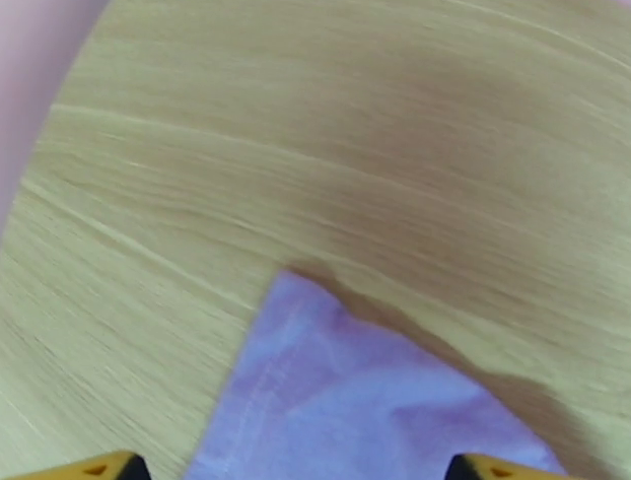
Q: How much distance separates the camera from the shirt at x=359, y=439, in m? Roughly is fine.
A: ~0.14 m
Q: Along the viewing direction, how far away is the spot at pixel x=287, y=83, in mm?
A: ~173 mm
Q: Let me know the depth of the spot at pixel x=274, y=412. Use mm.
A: ~152 mm
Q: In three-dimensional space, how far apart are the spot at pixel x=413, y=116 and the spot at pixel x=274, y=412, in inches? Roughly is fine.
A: ~5 in
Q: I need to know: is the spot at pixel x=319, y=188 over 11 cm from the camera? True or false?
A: true
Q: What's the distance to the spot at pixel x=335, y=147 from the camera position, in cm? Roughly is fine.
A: ~16 cm
